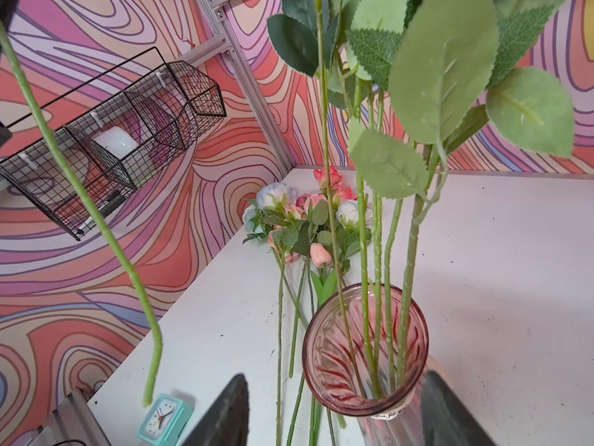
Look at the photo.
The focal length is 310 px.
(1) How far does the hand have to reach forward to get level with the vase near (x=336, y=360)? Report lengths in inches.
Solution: 4.7
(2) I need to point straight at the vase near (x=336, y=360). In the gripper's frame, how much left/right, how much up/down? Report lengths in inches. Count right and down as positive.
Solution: [0.3, 5.3]
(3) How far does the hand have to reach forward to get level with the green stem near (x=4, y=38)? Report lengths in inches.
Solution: 5.7
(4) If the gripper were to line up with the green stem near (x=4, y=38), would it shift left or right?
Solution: left
